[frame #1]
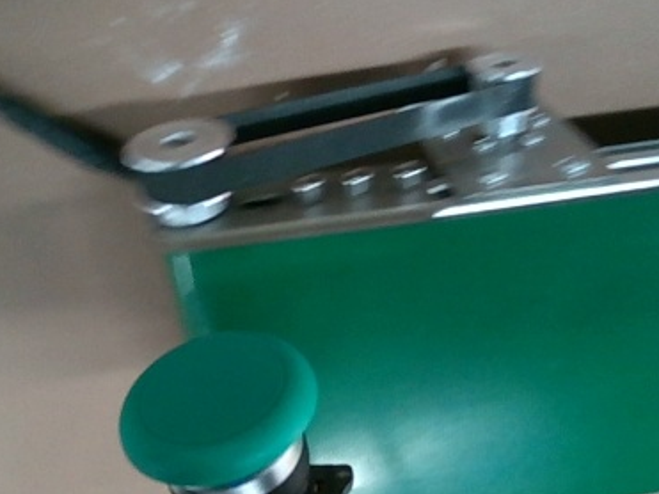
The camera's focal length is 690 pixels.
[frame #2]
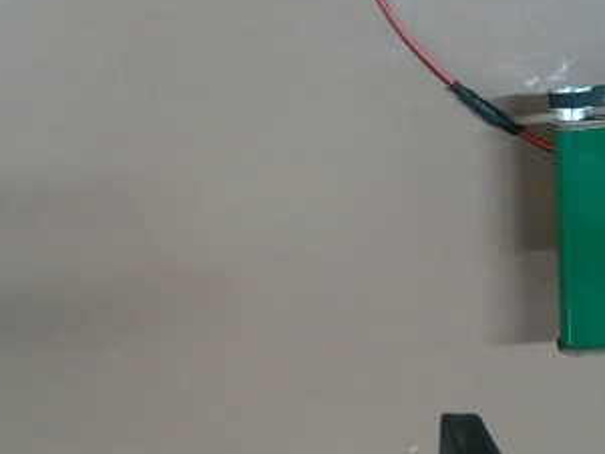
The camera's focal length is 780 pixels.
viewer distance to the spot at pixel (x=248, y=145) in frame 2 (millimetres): 564
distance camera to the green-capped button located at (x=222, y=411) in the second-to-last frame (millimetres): 128
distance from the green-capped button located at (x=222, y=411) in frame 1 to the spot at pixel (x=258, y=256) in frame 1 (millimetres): 72
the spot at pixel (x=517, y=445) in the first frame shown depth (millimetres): 252
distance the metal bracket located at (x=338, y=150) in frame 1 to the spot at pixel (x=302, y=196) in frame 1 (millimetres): 16
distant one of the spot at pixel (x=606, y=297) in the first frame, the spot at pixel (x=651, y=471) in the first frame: spot at pixel (x=651, y=471) in the first frame
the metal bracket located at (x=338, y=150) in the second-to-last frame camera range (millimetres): 194
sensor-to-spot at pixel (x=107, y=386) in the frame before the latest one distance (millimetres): 299
